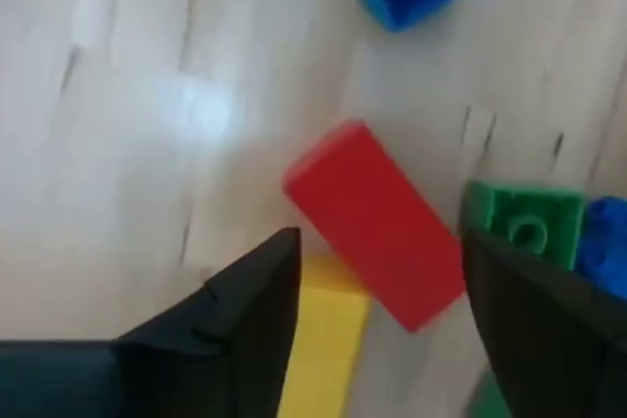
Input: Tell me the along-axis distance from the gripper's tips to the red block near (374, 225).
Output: 0.023 m
